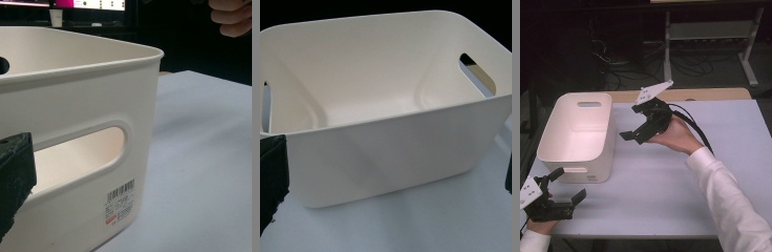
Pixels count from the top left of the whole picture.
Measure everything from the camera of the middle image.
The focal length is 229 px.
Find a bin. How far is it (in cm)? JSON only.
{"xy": [372, 94], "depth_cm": 38.7}
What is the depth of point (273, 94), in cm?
27.3
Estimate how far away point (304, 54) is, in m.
0.300
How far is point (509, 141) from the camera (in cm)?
34.6
